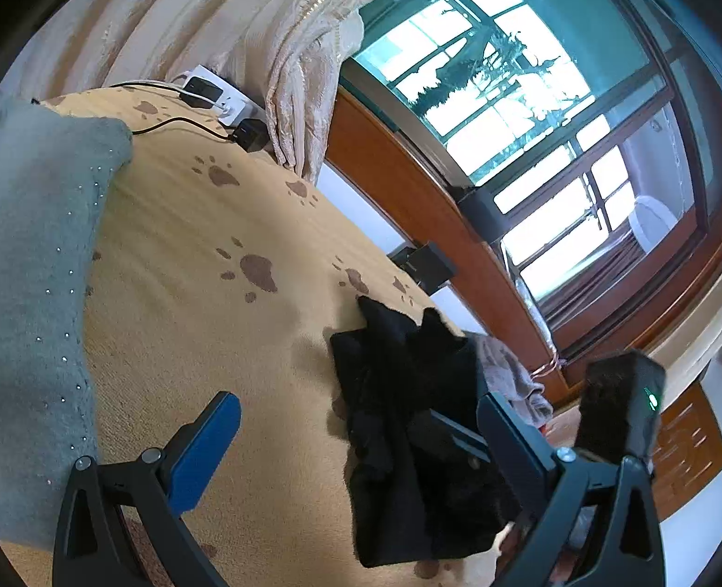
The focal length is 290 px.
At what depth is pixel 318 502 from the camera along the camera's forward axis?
0.468 ft

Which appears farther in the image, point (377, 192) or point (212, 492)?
point (377, 192)

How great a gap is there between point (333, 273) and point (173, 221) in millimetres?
193

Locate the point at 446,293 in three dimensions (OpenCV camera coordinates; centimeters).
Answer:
(18.1, -0.2, 58.5)

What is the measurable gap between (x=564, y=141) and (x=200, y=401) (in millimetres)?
801

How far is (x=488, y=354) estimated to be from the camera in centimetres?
56.1

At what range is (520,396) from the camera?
0.462 metres

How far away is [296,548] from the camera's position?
109mm

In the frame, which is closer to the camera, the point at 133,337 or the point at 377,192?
the point at 133,337

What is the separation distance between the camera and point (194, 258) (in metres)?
0.191

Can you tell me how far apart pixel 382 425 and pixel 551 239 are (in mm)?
2686

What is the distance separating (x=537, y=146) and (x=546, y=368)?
60.7 cm

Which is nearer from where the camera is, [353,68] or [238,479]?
[238,479]

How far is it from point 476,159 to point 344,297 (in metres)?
0.888

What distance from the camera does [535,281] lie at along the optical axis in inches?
93.49

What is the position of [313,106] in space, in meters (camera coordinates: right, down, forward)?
(-0.070, -0.283, 0.361)

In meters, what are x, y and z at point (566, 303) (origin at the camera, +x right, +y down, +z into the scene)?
(1.930, 0.064, 2.181)

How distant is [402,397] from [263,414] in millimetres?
115

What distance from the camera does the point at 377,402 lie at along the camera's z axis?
225 mm

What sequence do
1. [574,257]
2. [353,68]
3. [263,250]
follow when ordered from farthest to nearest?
[574,257] > [353,68] > [263,250]

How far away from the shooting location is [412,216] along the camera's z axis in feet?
1.634

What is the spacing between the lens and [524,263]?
2334 mm

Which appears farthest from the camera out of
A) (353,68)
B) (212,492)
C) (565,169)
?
(565,169)
